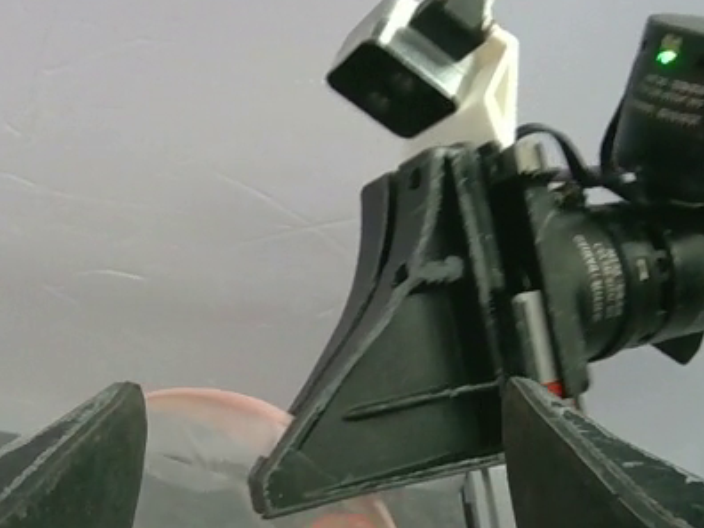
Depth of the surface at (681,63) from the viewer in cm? 26.0 cm.
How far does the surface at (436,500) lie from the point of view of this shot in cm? 73.2 cm.
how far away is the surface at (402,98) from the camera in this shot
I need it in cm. 27.4 cm.
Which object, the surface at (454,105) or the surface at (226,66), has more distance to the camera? The surface at (226,66).
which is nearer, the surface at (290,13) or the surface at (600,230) The surface at (600,230).
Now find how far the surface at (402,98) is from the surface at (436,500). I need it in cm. 54.3 cm.
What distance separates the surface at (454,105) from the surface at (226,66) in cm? 40.2 cm.
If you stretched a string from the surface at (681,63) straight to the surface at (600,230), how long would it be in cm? 6.1 cm.
